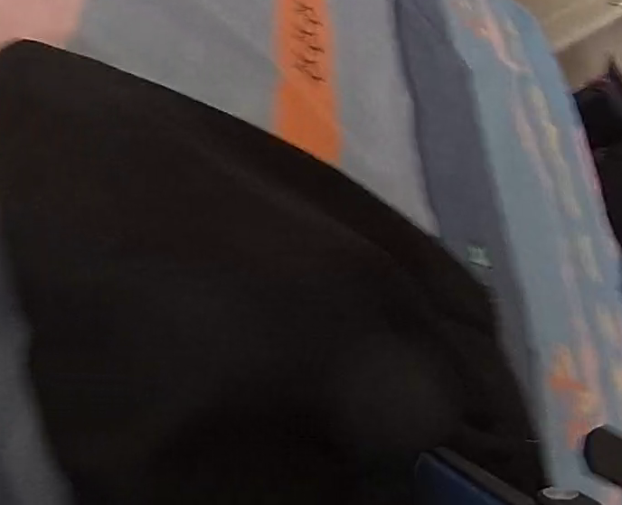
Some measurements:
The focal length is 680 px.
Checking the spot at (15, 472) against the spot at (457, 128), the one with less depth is the spot at (15, 472).
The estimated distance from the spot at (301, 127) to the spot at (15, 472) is 0.224 m.
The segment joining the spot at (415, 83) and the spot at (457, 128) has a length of 0.068 m.
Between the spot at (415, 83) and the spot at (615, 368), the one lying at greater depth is the spot at (615, 368).
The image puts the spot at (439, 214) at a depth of 0.431 m.
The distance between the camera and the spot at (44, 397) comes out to 0.151 m.
